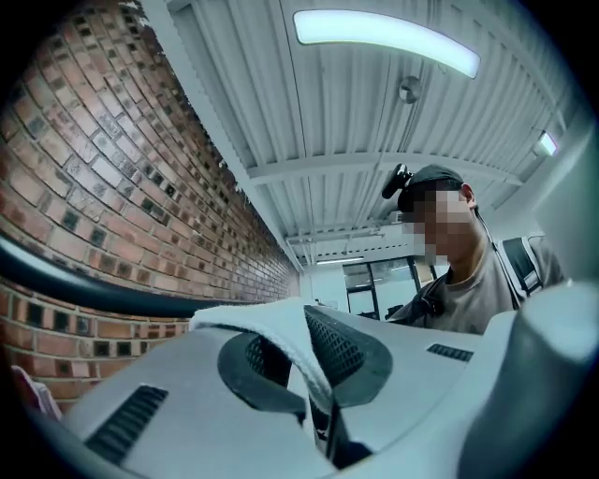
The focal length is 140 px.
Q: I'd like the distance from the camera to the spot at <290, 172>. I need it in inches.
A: 52.9 in
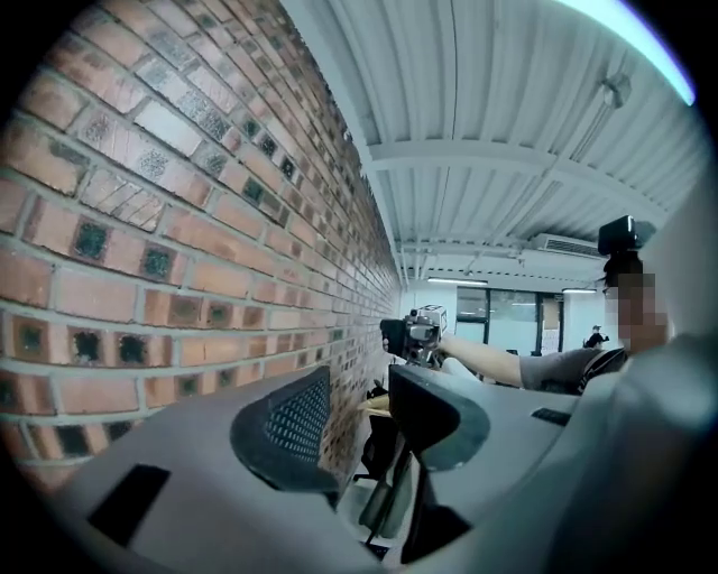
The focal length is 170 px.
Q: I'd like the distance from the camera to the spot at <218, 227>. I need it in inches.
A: 8.8 in
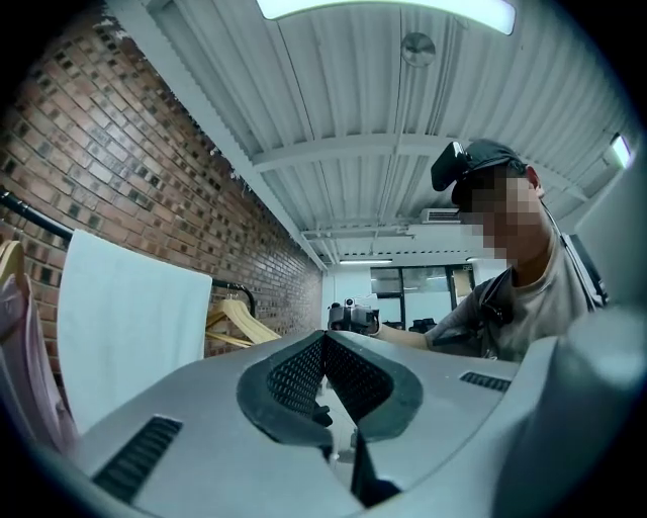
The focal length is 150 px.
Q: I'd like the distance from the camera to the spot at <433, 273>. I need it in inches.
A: 162.0 in
